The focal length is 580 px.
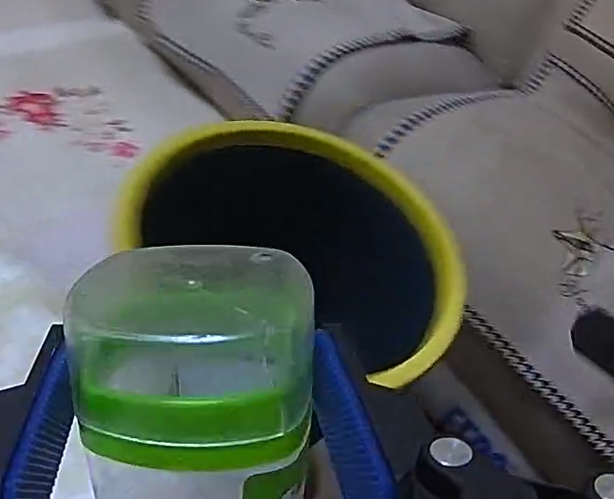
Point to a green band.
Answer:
(192, 410)

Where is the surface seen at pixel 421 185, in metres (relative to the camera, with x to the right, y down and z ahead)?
(0.189, -0.102, 0.930)

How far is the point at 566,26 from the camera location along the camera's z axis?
1.20 metres

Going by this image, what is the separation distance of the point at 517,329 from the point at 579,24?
78.9 cm

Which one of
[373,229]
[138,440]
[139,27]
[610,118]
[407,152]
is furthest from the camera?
[139,27]

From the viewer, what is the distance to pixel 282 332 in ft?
0.32

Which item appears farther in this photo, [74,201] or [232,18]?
[232,18]

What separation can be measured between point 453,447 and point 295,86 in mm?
1056

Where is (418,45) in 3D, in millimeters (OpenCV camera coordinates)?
(257, -436, 1194)

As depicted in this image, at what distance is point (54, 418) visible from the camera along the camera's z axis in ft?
0.29

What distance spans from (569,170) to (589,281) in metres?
0.26

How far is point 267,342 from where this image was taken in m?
0.10

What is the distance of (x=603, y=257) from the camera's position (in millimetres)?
833

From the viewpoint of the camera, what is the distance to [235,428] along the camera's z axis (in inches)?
3.70

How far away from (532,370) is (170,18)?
3.663ft

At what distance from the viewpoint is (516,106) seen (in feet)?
3.62

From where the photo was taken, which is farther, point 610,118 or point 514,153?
point 610,118

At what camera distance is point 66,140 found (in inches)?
43.74
